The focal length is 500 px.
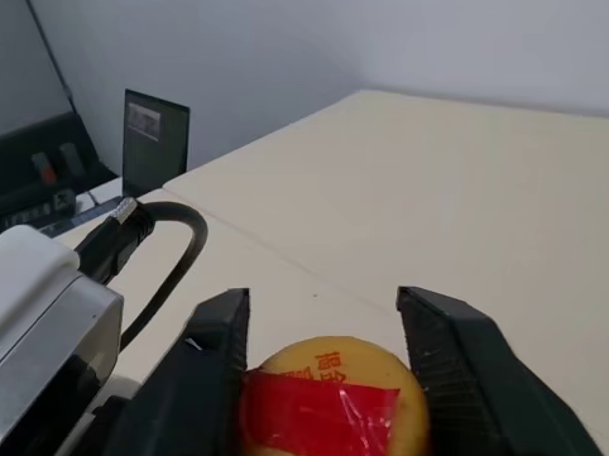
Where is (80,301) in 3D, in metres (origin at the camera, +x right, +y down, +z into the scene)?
(-0.045, 0.015, 0.097)

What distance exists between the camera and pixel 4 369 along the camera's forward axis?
3.34 inches

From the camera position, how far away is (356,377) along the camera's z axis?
78mm

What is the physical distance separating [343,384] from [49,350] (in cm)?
5.6

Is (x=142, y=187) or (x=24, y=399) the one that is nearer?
(x=24, y=399)

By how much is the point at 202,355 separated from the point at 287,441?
0.058 ft

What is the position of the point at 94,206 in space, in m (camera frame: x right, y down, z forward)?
(-0.413, -0.042, 0.959)

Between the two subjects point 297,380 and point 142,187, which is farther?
point 142,187

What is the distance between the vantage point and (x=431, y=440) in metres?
0.076

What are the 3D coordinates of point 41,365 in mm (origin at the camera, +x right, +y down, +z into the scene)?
(-48, 25, 87)

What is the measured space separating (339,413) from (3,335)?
6.3 cm

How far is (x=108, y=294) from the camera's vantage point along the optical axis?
3.94 inches

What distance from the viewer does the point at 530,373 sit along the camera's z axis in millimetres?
70

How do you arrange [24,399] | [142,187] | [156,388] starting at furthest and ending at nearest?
[142,187]
[24,399]
[156,388]

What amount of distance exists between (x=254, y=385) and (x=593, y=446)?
0.046 meters

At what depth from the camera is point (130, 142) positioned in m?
0.931

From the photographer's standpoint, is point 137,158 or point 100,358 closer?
point 100,358

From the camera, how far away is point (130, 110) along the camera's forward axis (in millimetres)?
923

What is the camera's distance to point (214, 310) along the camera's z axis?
85 millimetres

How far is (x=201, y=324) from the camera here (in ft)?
0.257

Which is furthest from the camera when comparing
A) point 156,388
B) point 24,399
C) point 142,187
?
point 142,187

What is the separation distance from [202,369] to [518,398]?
4.1 centimetres
